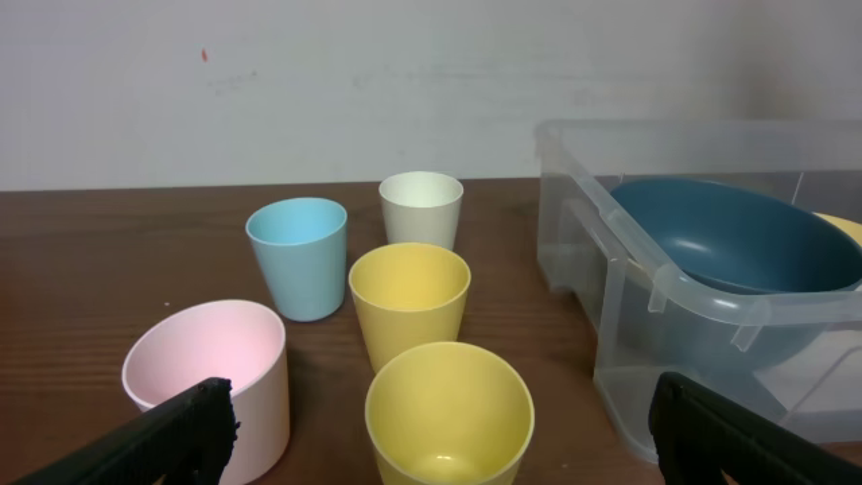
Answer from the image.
The translation of the pink cup @ (220, 338) that puts it where the light blue cup @ (298, 228) is, in camera coordinates, is 14 mm right, 69 mm up and 106 mm forward.
Horizontal side of the yellow cup @ (408, 278) where the fingertips appear: right
